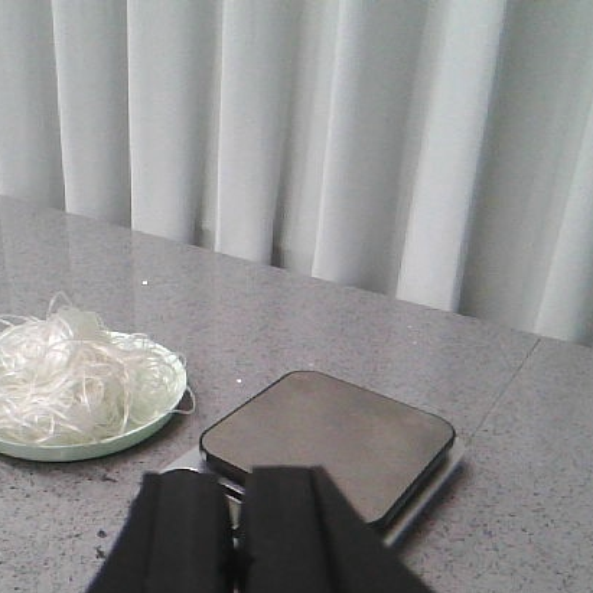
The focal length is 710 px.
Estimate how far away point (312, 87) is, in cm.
80.5
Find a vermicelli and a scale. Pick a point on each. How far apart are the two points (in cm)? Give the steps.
Vermicelli: pixel (56, 378), depth ~ 50.8 cm
Scale: pixel (331, 440), depth ~ 48.4 cm
Gap in the image plane ~ 19.6 cm
Depth gap = 50.8 - 48.4 = 2.4 cm
Total distance = sqrt(gap in the image plane**2 + depth gap**2) = sqrt(19.6**2 + 2.4**2) = 19.7 cm
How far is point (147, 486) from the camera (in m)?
0.10
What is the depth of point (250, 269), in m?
0.87
